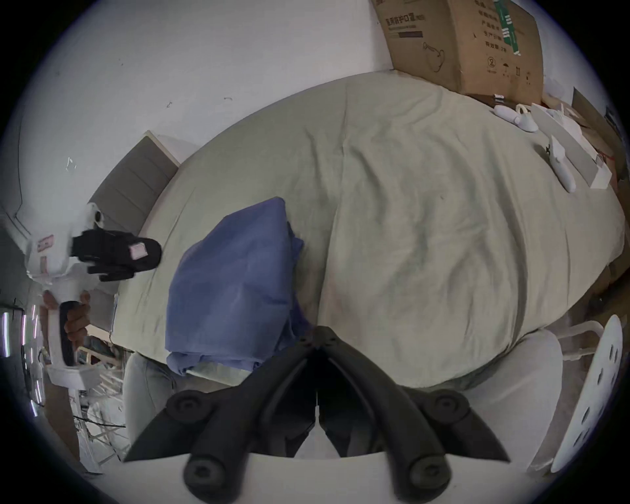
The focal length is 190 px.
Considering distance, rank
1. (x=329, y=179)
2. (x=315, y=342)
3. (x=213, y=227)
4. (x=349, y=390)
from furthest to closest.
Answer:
(x=213, y=227), (x=329, y=179), (x=315, y=342), (x=349, y=390)

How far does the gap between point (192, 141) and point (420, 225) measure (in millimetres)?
1368

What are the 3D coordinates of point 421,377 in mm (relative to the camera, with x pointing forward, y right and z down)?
(117, 90, 106)

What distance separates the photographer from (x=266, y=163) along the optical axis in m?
0.38

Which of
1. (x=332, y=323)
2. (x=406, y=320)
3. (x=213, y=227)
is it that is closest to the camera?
(x=406, y=320)

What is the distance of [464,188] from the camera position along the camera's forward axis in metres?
0.18

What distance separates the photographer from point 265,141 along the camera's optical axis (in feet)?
1.50

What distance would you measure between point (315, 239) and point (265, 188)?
0.17m

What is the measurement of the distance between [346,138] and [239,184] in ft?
0.81

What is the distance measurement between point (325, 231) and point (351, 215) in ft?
0.12

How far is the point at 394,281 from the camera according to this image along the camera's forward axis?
0.16 m

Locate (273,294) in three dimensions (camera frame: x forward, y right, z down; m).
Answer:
(0.164, -0.037, 0.038)

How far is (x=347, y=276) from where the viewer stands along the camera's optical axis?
0.18 metres

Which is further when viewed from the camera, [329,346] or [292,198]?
[292,198]

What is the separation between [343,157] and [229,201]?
24.1cm

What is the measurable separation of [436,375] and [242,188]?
42.5 cm

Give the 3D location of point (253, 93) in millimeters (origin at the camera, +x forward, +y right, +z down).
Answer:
(744, -335, -871)

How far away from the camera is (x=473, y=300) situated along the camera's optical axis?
0.13m

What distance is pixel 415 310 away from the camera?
145 millimetres

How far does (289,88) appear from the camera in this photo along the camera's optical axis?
0.74 m

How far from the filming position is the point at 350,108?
395 millimetres

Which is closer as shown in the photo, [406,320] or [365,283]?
[406,320]

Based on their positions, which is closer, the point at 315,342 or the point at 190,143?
the point at 315,342
